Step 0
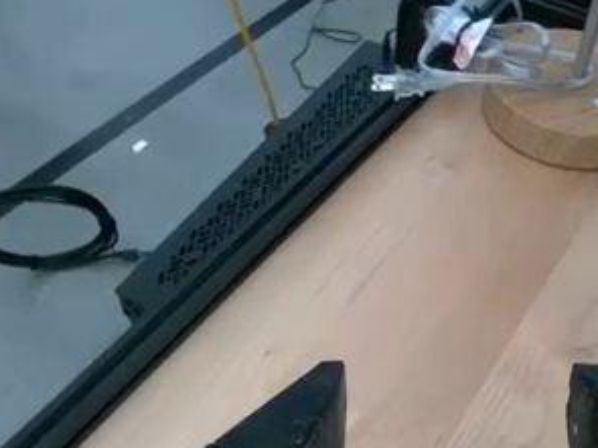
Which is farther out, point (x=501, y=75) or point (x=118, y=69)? point (x=118, y=69)
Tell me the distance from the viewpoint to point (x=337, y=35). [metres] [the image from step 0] 2.216
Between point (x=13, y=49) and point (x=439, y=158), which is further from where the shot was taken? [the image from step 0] point (x=13, y=49)
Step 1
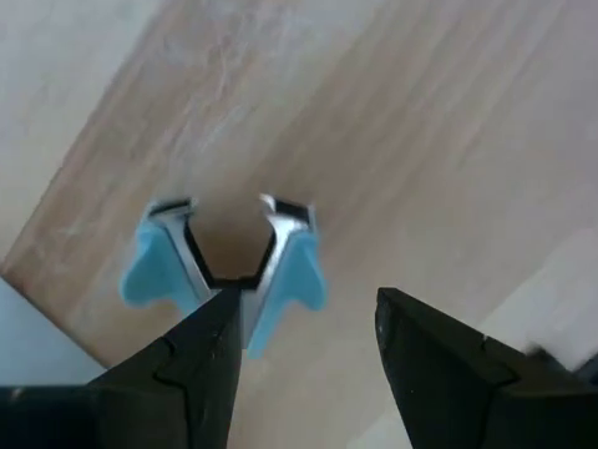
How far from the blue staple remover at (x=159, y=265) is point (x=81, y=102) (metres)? 0.051
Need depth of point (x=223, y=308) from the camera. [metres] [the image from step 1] 0.088
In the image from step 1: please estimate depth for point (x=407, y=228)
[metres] 0.132
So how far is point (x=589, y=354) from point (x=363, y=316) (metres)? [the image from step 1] 0.088
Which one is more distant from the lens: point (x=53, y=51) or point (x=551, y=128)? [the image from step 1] point (x=551, y=128)
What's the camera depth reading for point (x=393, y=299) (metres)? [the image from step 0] 0.401
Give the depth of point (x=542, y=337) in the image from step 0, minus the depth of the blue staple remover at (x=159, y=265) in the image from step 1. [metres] 0.255
